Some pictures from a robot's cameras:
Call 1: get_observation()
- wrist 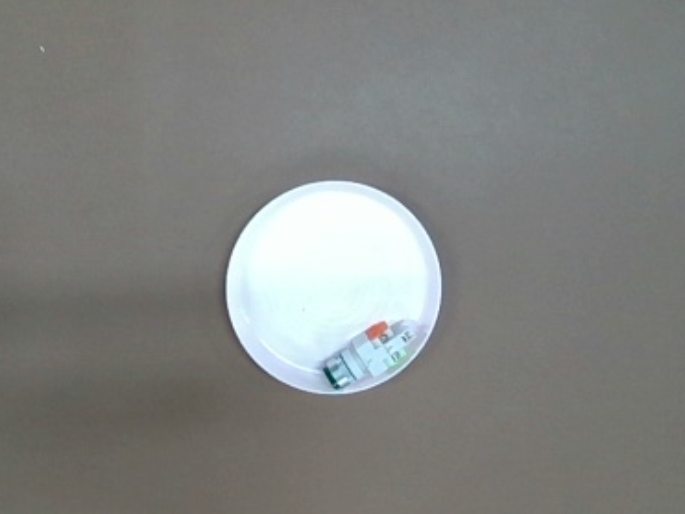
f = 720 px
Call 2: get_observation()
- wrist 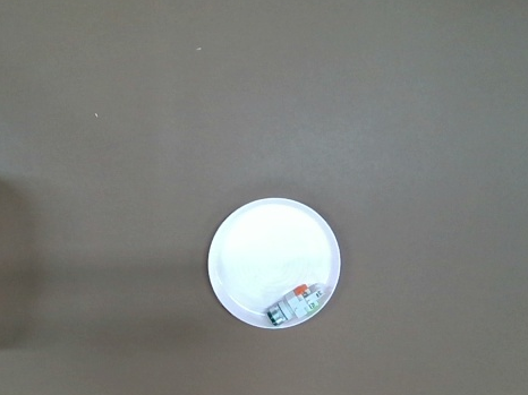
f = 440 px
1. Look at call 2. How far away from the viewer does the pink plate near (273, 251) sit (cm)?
62.5
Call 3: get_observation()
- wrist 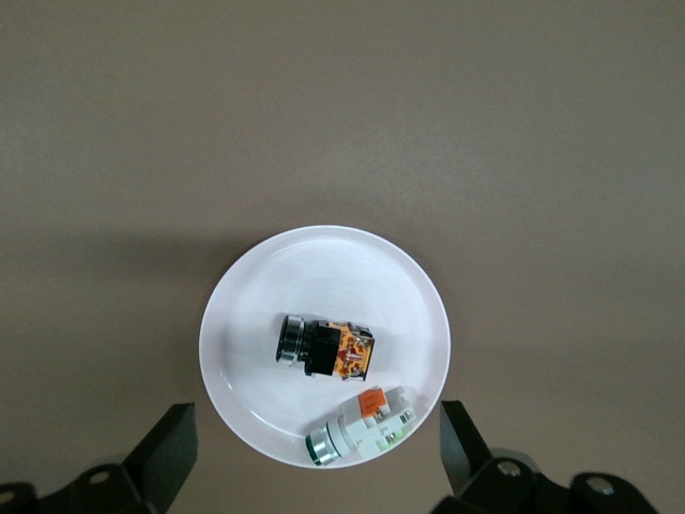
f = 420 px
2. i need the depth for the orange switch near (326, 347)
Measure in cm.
28.9
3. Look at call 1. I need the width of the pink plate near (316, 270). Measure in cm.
18.6
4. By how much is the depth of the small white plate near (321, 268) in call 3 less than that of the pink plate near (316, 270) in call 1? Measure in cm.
31.5
